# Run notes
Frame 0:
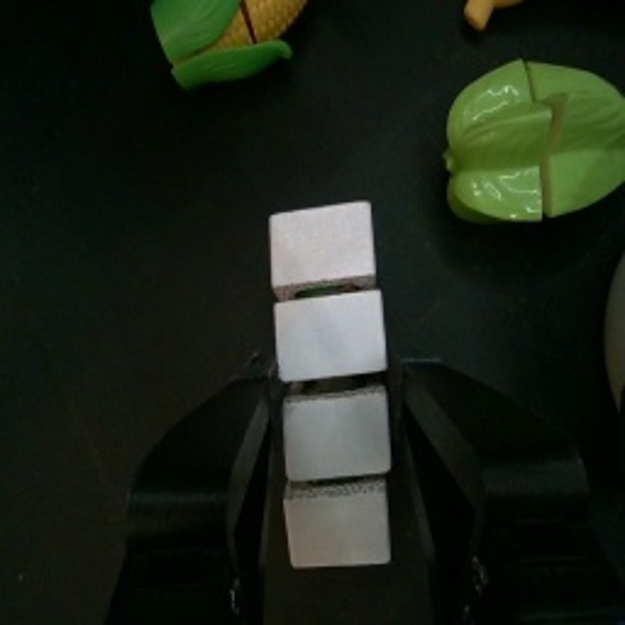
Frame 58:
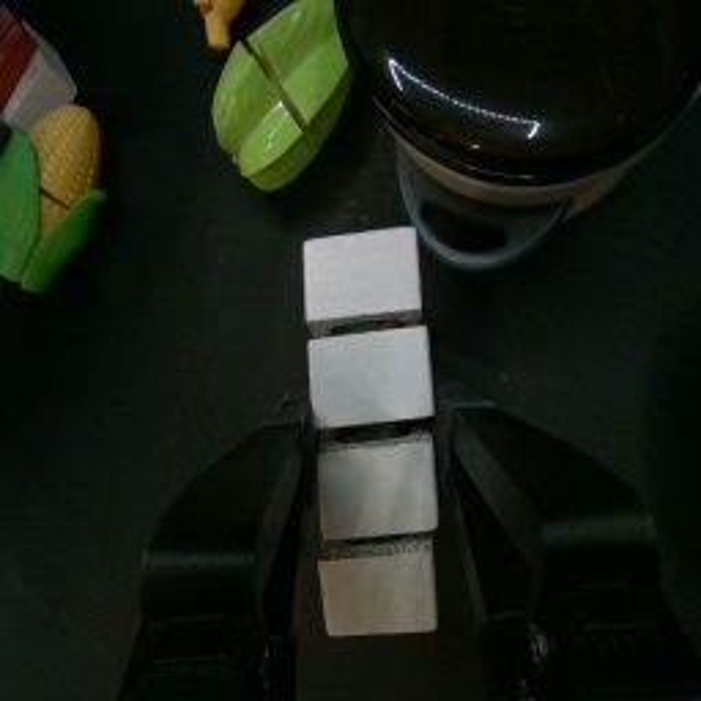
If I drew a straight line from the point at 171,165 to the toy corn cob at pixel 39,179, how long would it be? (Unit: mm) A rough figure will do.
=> 59
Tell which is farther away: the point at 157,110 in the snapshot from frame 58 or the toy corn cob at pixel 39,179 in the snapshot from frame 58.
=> point at 157,110 in the snapshot from frame 58
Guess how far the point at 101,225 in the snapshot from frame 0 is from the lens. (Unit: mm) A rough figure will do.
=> 180
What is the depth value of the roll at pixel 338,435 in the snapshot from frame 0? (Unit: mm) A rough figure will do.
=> 123
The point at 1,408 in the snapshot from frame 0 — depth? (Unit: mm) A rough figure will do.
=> 176
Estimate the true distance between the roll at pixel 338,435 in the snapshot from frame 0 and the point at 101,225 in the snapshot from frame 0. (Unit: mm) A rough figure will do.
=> 136
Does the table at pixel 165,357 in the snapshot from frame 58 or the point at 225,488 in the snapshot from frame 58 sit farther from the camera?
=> table at pixel 165,357 in the snapshot from frame 58
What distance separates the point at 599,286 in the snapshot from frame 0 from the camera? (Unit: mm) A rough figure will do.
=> 152
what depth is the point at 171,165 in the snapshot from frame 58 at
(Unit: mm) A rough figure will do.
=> 228
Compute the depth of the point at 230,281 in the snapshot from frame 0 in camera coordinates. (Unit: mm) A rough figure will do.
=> 169
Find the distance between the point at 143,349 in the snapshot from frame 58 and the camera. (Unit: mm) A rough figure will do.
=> 219
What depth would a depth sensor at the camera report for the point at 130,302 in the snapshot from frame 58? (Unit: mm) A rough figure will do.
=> 225
